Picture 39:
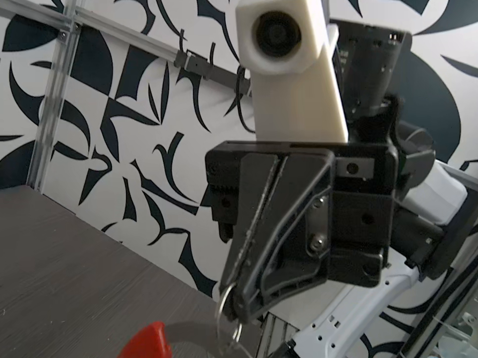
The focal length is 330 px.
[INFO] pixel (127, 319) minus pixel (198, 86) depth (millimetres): -189
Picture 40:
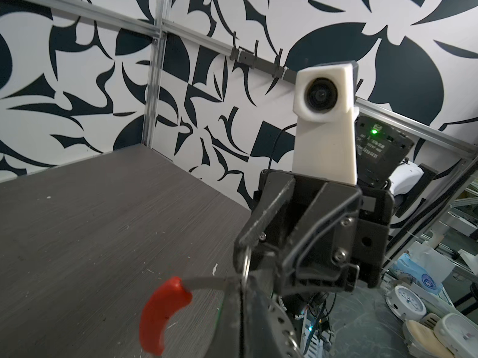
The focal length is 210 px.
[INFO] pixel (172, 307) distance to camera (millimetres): 106
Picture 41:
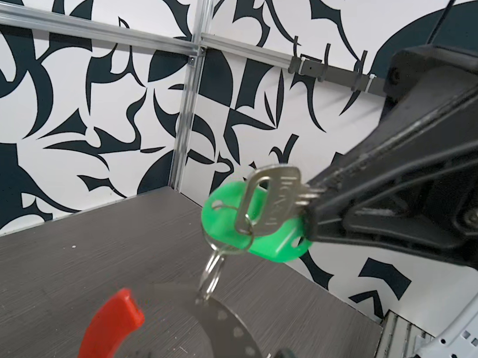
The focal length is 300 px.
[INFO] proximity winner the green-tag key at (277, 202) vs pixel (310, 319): green-tag key at (277, 202)
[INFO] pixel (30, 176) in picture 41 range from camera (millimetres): 625
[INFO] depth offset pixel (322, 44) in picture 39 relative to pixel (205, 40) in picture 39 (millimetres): -613
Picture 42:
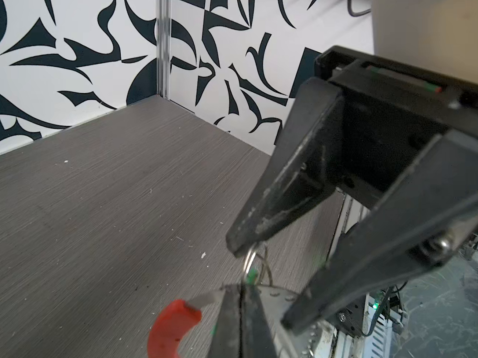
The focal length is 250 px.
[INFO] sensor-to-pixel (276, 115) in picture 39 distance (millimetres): 184
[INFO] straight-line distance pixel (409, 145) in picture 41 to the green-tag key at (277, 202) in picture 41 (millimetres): 49
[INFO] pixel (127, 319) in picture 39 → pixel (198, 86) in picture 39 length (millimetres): 496
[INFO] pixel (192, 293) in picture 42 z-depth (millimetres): 427
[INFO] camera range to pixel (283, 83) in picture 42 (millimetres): 695
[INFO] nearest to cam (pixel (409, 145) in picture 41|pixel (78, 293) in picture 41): pixel (409, 145) in picture 41
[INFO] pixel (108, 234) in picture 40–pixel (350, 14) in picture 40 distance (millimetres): 809
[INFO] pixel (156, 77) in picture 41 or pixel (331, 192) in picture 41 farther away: pixel (156, 77) in picture 41
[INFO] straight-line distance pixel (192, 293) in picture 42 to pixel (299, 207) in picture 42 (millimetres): 358
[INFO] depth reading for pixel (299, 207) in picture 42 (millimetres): 129
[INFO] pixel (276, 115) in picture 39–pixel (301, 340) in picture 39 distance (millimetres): 376
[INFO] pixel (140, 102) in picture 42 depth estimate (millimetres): 835
